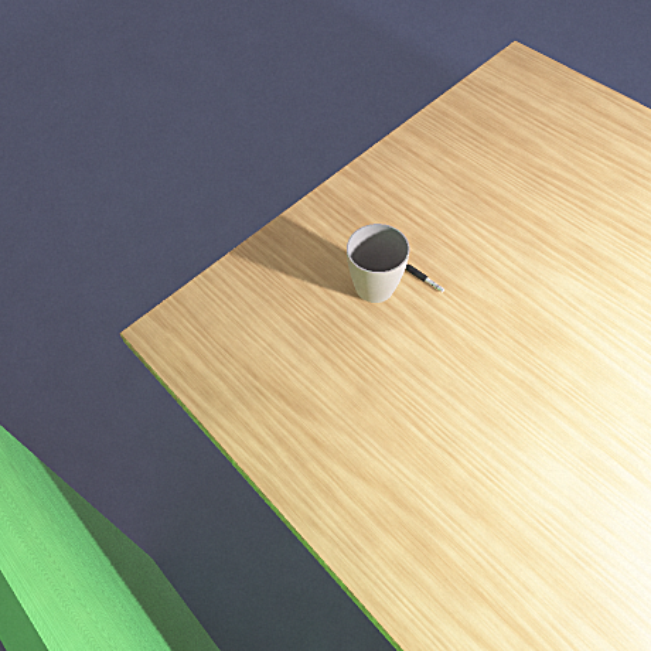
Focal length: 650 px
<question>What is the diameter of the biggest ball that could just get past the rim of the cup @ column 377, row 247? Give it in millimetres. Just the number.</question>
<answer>77</answer>
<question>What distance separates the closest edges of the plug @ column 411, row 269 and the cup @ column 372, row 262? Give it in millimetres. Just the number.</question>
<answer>23</answer>
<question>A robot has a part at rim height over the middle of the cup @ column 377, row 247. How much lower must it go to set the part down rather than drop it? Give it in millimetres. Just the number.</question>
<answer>87</answer>
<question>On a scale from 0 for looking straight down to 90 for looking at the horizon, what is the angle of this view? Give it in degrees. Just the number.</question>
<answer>31</answer>
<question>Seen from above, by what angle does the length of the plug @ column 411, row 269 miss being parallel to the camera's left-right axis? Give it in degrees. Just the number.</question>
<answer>42</answer>
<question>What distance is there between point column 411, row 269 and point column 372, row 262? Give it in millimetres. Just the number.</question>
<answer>55</answer>
